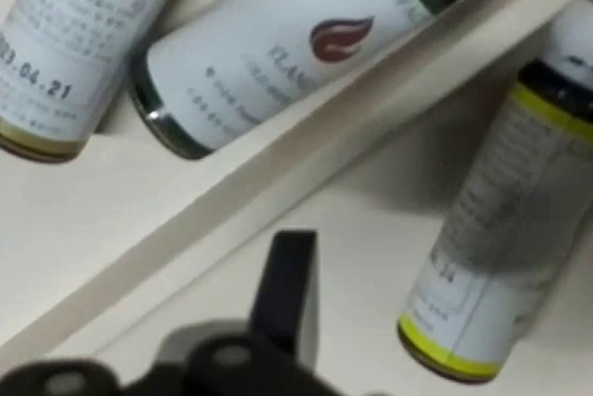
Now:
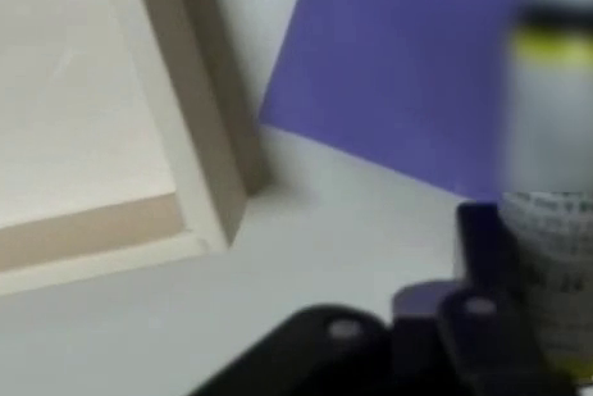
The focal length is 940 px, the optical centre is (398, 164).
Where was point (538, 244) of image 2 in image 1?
moved
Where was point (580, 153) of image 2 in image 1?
out of view
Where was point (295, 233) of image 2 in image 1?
out of view
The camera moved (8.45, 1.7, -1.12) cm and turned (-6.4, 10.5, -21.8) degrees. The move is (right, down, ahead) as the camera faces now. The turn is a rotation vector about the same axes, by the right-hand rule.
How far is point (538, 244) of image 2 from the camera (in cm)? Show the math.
In image 1: it moved, so can't triangulate
Depth by eye: about 15.0 cm
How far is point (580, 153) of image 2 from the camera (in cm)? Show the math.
In image 1: out of view, so can't triangulate
Depth by eye: about 14.4 cm
